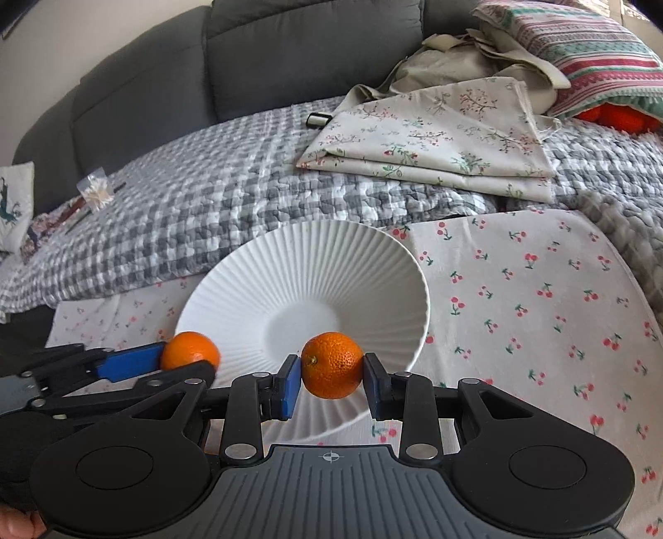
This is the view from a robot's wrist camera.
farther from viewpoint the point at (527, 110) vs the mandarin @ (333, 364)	the point at (527, 110)
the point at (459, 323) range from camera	23.8 centimeters
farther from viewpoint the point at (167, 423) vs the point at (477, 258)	the point at (477, 258)
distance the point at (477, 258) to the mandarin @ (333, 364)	20.6 centimeters
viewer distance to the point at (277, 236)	31.3 centimeters
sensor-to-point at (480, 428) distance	6.1 centimeters
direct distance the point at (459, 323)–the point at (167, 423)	22.7 centimeters
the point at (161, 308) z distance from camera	33.9 centimeters
